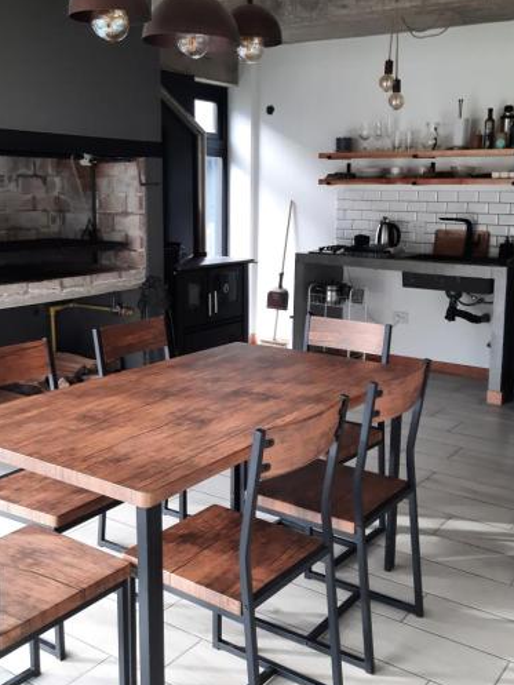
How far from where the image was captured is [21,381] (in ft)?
9.17

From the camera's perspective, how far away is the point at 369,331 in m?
3.18

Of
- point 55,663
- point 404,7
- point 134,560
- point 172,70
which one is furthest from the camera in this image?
point 172,70

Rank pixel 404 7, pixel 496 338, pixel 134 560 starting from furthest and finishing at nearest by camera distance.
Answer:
pixel 496 338 > pixel 404 7 > pixel 134 560

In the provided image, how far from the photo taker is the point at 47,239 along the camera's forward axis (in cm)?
478

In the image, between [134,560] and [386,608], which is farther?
[386,608]

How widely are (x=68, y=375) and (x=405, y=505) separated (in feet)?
6.77

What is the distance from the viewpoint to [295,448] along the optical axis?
1863mm

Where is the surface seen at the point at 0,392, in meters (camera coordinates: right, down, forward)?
(-1.42, 0.27, 4.17)

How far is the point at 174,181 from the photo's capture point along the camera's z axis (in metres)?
5.65

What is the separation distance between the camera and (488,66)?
17.7ft

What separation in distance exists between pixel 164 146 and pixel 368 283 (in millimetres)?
2017

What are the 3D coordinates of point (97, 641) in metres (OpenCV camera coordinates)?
(-0.52, 0.97, 2.47)

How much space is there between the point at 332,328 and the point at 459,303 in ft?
9.14

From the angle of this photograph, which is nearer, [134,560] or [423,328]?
[134,560]

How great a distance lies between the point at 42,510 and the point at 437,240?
4.12 meters

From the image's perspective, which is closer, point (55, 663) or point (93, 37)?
point (55, 663)

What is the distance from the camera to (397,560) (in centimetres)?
296

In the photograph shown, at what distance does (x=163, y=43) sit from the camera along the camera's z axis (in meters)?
2.51

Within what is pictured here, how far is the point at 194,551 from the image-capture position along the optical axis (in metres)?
2.05

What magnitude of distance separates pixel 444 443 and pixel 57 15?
10.7ft

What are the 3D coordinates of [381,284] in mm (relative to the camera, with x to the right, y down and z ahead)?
(1027, -481, 6214)

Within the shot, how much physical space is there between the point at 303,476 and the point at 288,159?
447 cm
